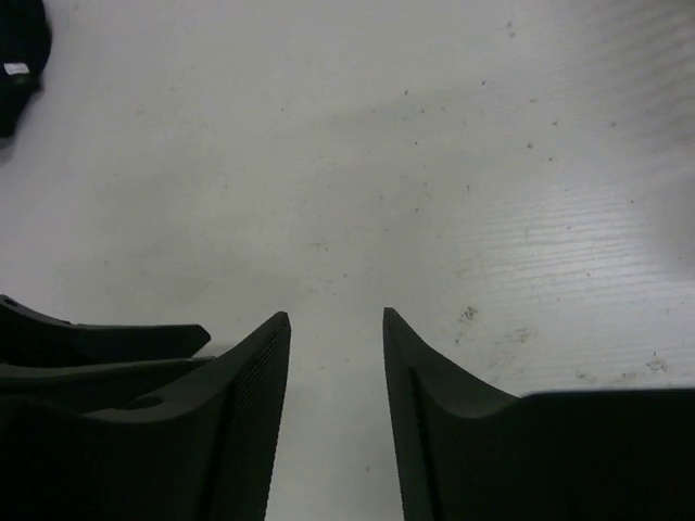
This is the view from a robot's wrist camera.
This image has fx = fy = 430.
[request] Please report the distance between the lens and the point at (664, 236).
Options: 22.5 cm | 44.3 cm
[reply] 22.5 cm
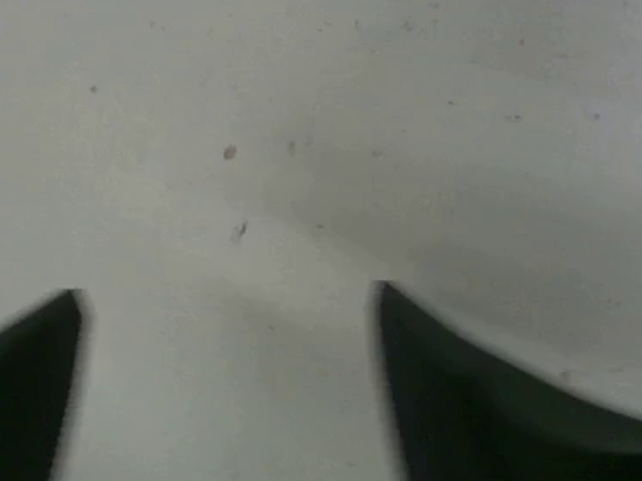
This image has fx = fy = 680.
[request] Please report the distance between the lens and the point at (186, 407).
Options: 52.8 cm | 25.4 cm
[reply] 25.4 cm
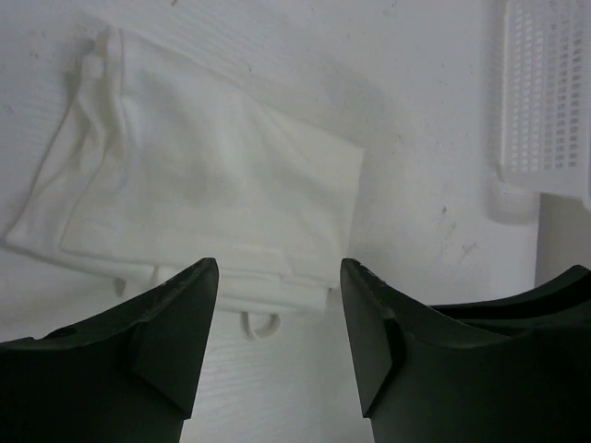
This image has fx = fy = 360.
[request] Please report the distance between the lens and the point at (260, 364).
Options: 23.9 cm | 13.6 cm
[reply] 23.9 cm
